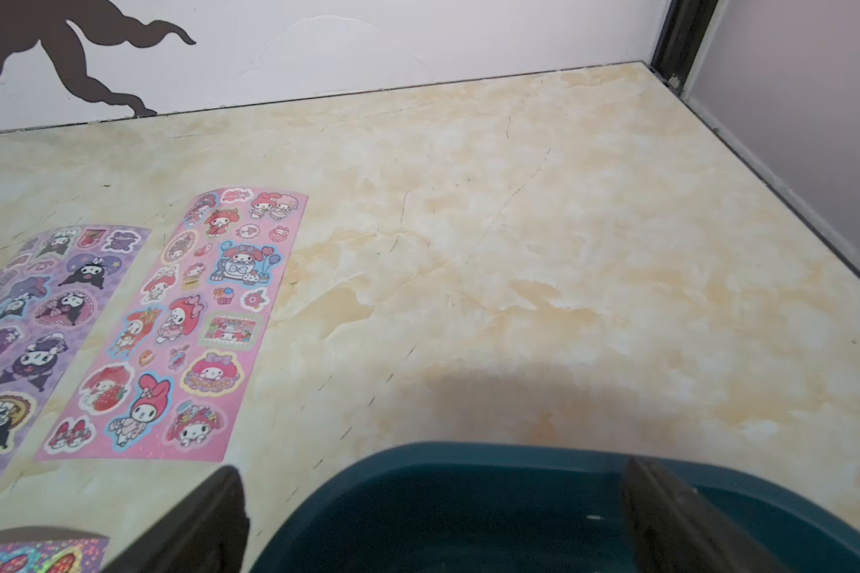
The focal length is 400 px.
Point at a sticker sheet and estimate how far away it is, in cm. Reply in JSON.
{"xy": [158, 399], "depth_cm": 19.2}
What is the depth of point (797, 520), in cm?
10.0
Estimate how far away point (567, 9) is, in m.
0.393
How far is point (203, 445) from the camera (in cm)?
17.7
